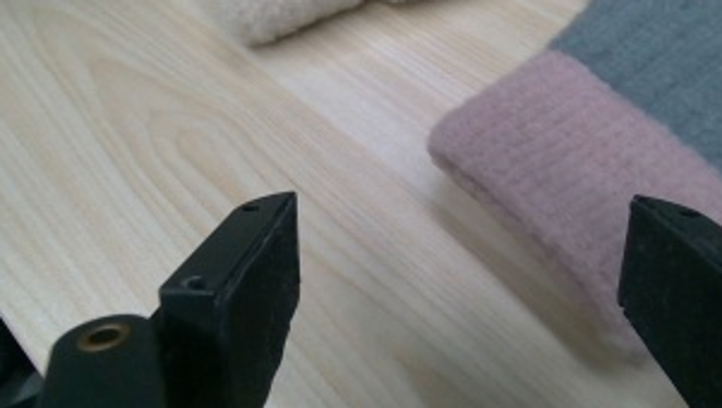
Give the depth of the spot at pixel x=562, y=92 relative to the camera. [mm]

138 mm.

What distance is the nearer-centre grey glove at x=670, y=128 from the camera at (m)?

0.132 m.

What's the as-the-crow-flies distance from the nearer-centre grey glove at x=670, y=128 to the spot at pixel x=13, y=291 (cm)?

18.9 cm.

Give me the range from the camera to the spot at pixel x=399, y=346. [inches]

5.2 in.

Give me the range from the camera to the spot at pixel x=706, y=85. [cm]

13.8 cm.

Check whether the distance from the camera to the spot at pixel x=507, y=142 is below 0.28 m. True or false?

True.

